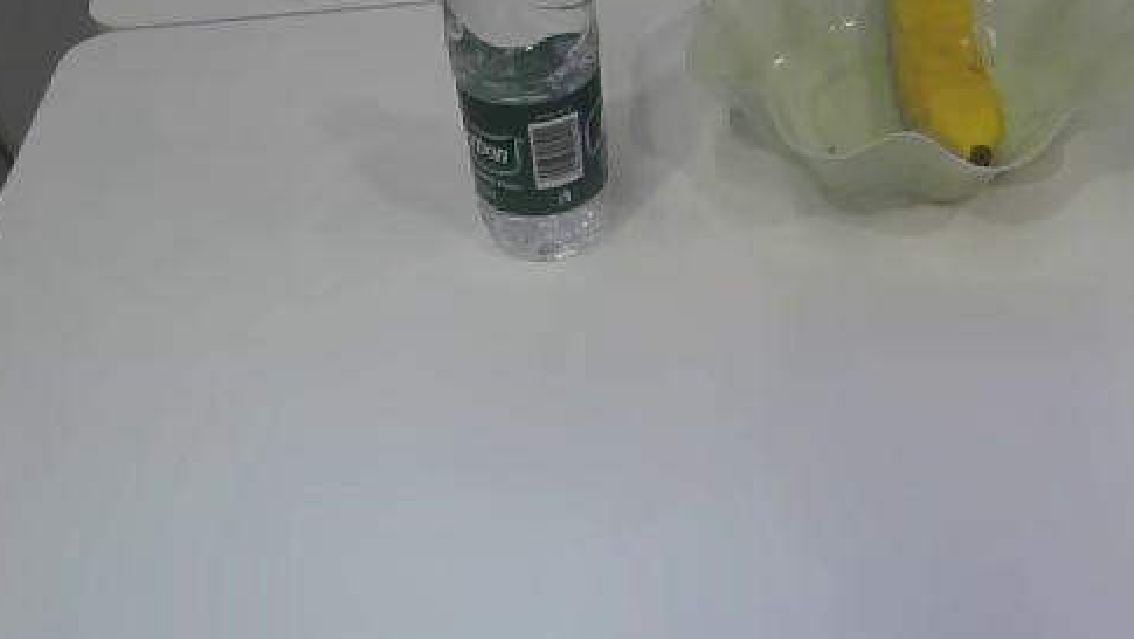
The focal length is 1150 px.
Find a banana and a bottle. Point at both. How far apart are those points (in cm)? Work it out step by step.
Banana: pixel (948, 99), depth ≈ 49.9 cm
Bottle: pixel (522, 26), depth ≈ 43.3 cm
Offset in the image plane ≈ 17.9 cm
Depth offset = 49.9 − 43.3 = 6.6 cm
Total distance = √(offset in the image plane² + depth offset²) = √(17.9² + 6.6²) = 19.1 cm
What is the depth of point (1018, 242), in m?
0.499
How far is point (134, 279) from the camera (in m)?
0.526
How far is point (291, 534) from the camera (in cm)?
42.9
